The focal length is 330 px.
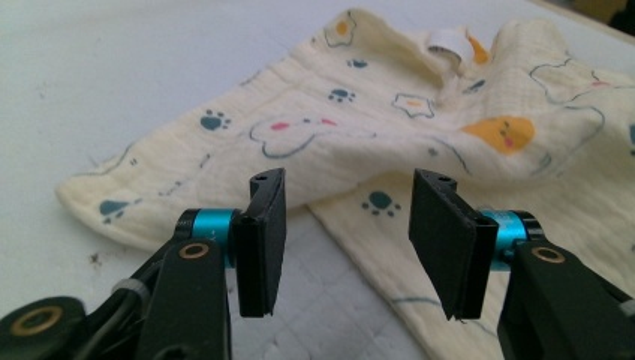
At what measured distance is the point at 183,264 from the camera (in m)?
0.063

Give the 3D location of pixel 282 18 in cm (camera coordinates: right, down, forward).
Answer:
(-2.9, -13.3, 26.9)

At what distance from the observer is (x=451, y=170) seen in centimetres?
13.9

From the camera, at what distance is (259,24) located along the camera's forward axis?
0.256 meters

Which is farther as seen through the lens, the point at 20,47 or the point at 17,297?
the point at 20,47

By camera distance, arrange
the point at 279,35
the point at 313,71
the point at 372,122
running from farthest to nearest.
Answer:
the point at 279,35
the point at 313,71
the point at 372,122

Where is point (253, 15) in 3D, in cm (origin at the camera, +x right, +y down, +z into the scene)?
(-5.1, -13.4, 26.5)

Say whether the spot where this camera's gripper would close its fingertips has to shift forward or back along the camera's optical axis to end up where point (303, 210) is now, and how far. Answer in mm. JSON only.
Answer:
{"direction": "forward", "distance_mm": 36}

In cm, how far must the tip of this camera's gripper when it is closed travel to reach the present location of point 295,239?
3.7

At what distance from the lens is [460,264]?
0.238 ft

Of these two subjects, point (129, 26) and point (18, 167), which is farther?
point (129, 26)

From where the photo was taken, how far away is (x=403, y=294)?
0.128 meters

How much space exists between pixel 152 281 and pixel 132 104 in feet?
0.480

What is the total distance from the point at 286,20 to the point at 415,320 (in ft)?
0.797

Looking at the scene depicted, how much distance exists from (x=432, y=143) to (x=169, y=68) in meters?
0.166

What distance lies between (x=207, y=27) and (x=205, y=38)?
0.016 m

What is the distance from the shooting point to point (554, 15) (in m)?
0.374

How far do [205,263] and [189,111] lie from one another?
0.137m

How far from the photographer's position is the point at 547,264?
0.063 m

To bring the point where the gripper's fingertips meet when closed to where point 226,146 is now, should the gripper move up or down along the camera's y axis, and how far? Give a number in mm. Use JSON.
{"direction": "up", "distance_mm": 22}

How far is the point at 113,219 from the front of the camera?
129mm

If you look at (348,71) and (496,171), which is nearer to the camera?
(496,171)

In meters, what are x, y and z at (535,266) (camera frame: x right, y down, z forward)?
(0.043, 0.017, 0.063)

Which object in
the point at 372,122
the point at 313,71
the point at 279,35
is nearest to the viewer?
the point at 372,122

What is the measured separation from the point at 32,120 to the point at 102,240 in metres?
0.087

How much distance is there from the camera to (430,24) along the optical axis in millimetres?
303

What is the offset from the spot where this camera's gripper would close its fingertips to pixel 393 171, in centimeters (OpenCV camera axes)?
(2.4, -1.0, 3.3)
